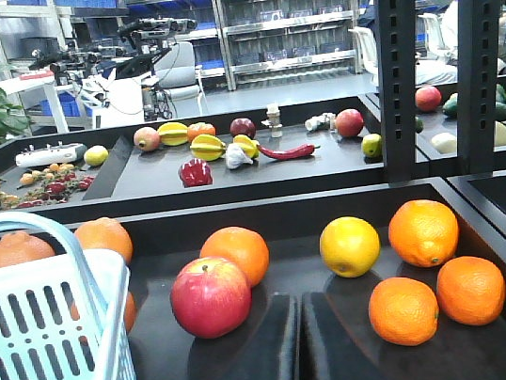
Quick one: is the apple located at (210, 296) under 70 mm wide? (Y/N)
N.
